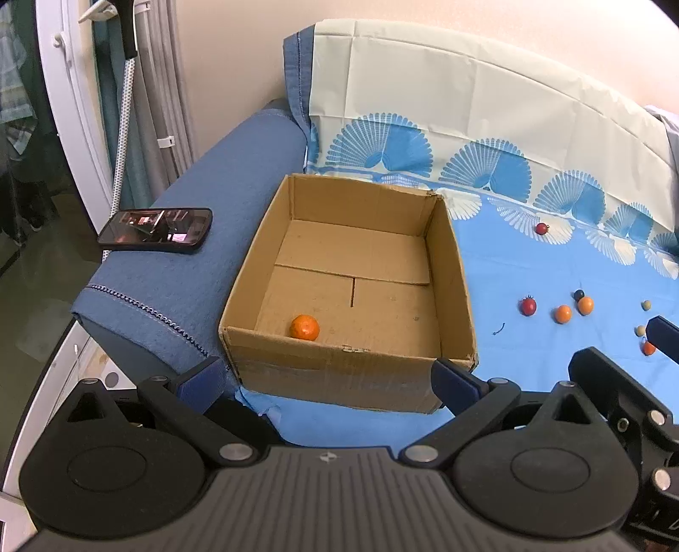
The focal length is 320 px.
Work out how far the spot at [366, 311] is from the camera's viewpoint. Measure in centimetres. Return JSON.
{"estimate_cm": 47.7}
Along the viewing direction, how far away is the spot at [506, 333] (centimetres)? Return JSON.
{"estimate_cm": 48.4}
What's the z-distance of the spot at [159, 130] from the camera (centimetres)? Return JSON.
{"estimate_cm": 71.6}
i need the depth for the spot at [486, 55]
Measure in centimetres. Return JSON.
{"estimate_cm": 54.8}
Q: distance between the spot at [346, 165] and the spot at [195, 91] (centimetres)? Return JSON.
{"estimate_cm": 63.1}
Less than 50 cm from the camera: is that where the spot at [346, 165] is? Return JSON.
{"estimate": false}
